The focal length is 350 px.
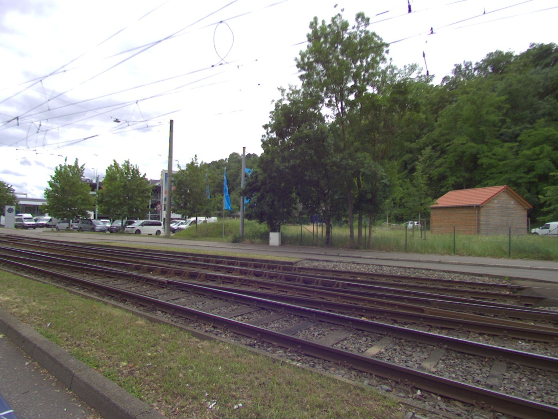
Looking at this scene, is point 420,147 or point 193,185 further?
point 420,147

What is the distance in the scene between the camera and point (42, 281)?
9.07m

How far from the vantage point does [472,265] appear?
1712 cm

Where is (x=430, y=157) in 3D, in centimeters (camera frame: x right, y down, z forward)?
(2406, -797, 5731)

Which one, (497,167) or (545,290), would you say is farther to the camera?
(497,167)

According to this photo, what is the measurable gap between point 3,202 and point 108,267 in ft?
199

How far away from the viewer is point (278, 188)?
25902 millimetres

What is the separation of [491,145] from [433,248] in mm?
40422

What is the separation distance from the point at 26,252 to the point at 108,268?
22.2 feet

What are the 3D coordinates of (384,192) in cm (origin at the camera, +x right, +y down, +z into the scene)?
(667, -108, 2277)

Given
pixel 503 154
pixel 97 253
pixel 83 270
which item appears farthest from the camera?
pixel 503 154

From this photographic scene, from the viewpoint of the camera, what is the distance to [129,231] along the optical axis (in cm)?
4161

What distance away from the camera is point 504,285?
31.6 ft

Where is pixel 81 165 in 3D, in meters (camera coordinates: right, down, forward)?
(-26.93, -5.81, 45.70)

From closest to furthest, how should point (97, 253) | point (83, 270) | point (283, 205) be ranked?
point (83, 270) → point (97, 253) → point (283, 205)

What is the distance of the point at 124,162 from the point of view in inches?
1555

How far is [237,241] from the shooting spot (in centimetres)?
2798

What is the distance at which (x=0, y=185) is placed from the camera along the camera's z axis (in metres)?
57.4

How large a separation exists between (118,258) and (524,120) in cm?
6171

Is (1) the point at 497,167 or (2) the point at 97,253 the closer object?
(2) the point at 97,253

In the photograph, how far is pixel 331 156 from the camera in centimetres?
2120

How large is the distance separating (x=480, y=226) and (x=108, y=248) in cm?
3012

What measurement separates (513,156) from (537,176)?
19.1 feet
